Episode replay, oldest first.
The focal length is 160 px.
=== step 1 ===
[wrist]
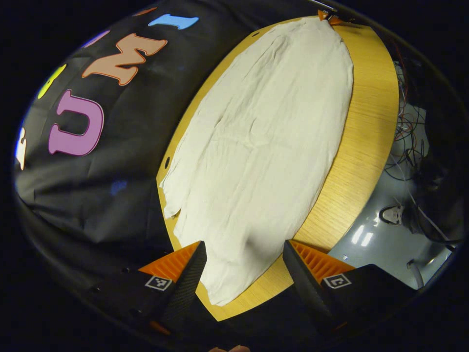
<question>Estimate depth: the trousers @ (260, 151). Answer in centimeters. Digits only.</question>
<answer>18.7</answer>
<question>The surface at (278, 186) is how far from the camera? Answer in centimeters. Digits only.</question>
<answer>15.7</answer>
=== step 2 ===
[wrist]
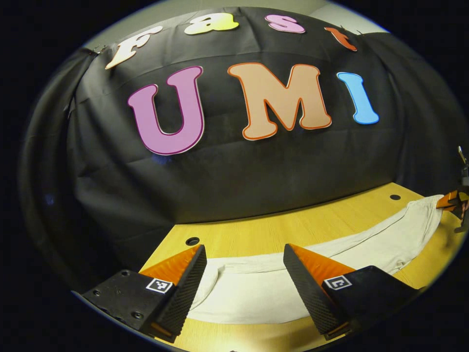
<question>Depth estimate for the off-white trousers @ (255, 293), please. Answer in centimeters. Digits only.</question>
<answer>23.2</answer>
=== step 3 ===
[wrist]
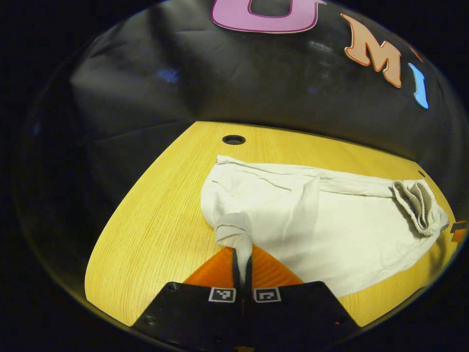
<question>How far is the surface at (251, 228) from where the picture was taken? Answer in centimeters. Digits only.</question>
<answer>16.1</answer>
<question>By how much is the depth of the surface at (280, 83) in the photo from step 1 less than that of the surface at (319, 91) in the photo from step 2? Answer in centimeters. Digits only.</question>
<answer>23.1</answer>
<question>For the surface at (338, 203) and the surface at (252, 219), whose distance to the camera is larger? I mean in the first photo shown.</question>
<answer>surface at (252, 219)</answer>
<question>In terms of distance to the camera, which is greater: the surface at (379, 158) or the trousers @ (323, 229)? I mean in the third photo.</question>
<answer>surface at (379, 158)</answer>
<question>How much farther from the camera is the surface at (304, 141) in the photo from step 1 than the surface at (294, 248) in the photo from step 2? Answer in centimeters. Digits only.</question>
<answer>2.4</answer>
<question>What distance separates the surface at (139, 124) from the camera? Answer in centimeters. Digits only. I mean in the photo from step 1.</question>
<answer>55.3</answer>
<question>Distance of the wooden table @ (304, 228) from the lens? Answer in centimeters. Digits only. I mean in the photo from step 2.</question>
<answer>44.1</answer>
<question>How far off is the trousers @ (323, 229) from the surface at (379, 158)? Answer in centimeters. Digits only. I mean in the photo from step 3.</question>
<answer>47.0</answer>
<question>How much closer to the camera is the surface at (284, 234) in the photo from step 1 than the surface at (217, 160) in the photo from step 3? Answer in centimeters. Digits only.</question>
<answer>12.6</answer>
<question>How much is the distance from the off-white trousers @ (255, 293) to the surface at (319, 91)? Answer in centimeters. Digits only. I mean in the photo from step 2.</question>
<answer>69.3</answer>
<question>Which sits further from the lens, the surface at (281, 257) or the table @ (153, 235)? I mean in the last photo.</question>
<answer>table @ (153, 235)</answer>
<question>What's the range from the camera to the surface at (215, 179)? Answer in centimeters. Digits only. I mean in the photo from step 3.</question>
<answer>22.6</answer>
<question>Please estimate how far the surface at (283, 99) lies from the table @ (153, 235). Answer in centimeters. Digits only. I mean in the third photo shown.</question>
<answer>44.6</answer>
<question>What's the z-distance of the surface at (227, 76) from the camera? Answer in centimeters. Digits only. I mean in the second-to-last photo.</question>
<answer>40.5</answer>
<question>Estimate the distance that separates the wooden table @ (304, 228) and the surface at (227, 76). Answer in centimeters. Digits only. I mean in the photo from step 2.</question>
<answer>60.8</answer>
